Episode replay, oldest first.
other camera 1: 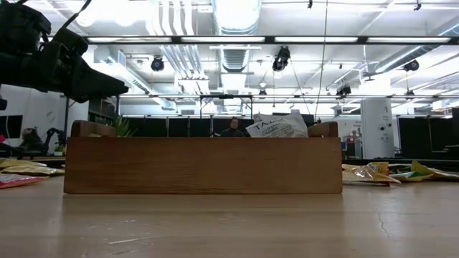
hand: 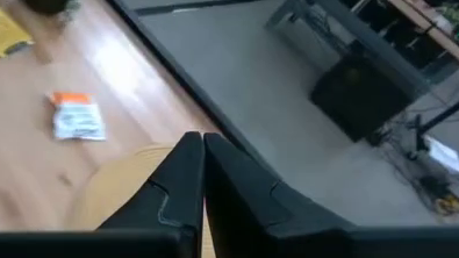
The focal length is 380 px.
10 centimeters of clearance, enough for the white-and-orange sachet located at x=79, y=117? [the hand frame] Yes.
